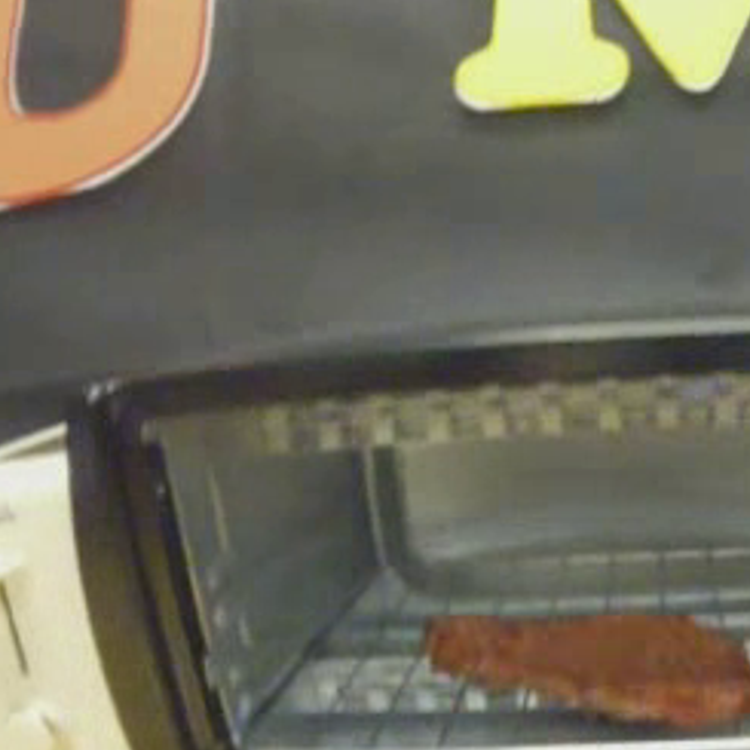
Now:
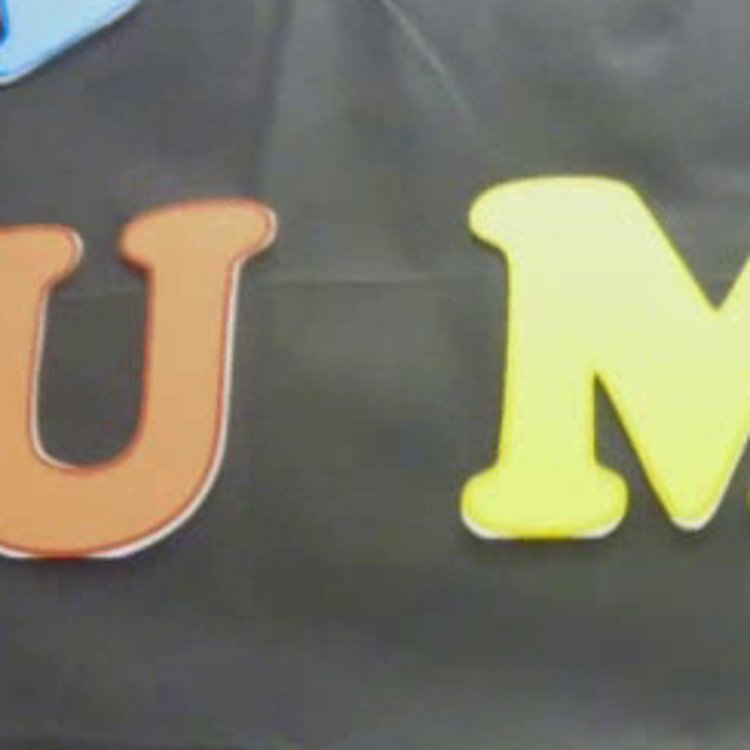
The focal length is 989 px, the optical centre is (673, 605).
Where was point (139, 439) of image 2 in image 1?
[119, 75]
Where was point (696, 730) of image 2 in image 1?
[713, 279]
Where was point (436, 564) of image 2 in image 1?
[429, 145]
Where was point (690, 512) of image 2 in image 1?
[696, 76]
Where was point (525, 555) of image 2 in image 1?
[523, 125]
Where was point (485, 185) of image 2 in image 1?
out of view
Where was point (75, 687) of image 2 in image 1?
[51, 331]
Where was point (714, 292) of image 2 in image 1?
out of view
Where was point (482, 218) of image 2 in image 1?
out of view
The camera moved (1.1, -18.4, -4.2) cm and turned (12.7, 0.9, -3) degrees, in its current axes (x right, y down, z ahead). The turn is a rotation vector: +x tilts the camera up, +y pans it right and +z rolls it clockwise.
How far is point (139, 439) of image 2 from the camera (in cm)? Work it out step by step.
Match in image 1: (119, 75)
Lens distortion: too large to triangulate
Estimated depth ≈ 62.8 cm
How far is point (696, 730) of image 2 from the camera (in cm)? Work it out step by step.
Match in image 1: (713, 279)
Lens distortion: too large to triangulate
Estimated depth ≈ 67.0 cm
